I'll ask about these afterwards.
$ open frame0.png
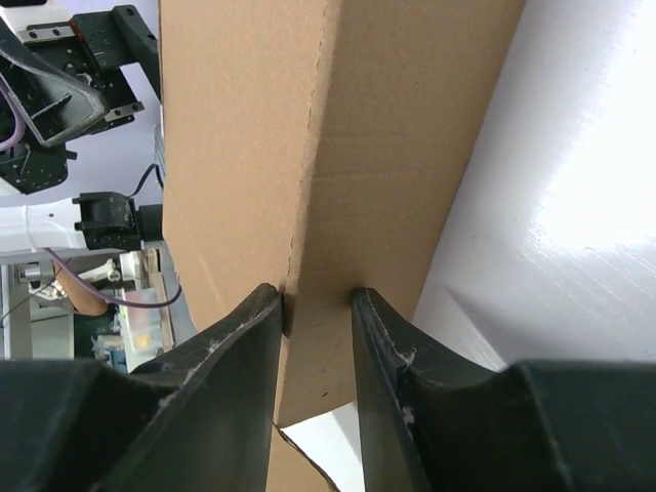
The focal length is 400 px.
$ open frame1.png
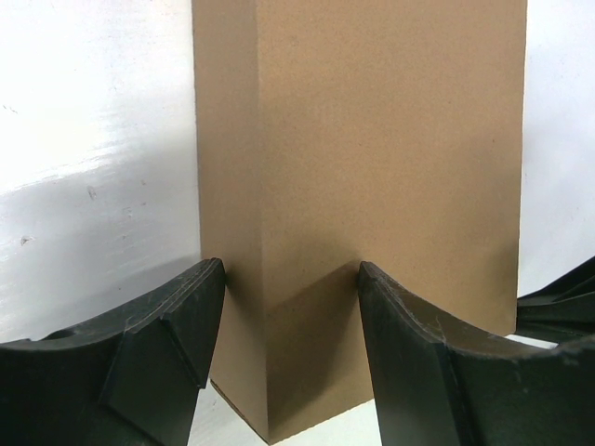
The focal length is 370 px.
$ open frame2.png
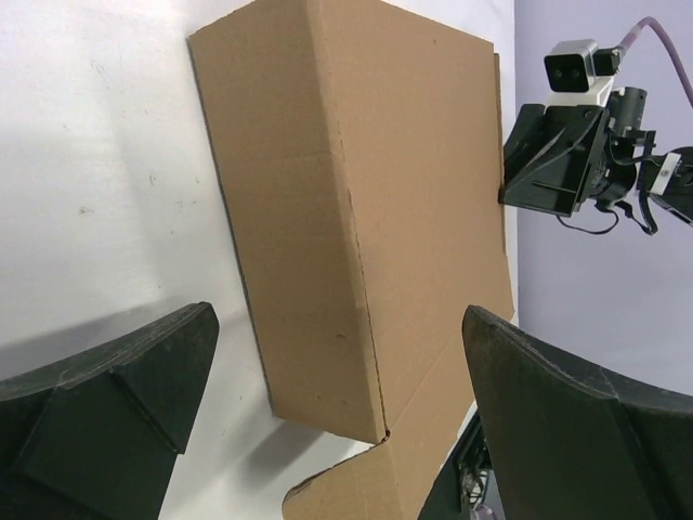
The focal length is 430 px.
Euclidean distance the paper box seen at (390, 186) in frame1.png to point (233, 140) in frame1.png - 6.9 cm.
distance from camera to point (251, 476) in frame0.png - 7.8 cm.
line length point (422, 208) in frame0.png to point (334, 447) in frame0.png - 19.9 cm.
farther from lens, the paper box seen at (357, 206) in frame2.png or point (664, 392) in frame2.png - The paper box seen at (357, 206) in frame2.png.
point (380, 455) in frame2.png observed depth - 18.5 cm.
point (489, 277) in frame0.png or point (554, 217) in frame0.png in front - Point (554, 217) in frame0.png.
